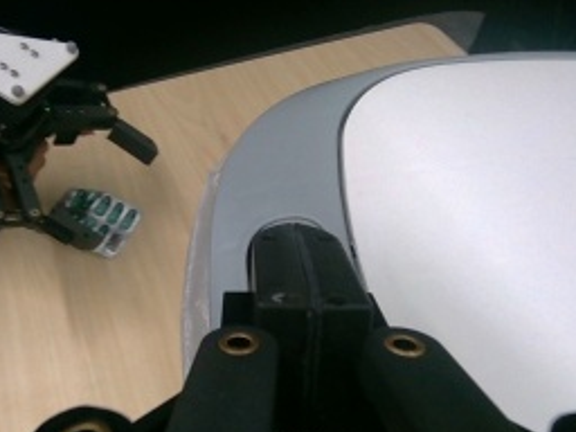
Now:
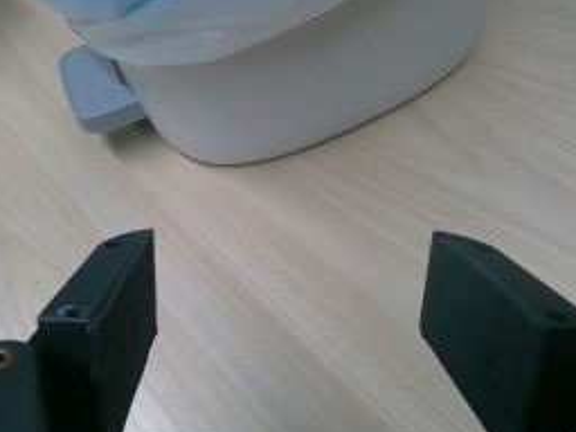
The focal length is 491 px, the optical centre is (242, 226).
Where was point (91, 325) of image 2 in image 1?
on the gripper
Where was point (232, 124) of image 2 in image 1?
out of view
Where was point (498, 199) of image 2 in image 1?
out of view
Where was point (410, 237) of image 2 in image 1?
out of view
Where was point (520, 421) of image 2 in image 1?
on the gripper
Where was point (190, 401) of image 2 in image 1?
out of view
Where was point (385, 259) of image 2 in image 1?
out of view
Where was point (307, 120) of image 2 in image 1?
out of view
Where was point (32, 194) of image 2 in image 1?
out of view
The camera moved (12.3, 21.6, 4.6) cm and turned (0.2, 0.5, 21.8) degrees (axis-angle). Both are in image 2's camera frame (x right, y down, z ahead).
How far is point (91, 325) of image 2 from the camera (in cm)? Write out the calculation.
Match in image 1: it moves with the camera, so can't triangulate
Depth by eye: about 6.7 cm
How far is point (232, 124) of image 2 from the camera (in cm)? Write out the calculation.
Match in image 1: out of view, so can't triangulate
Depth by eye: about 20.5 cm
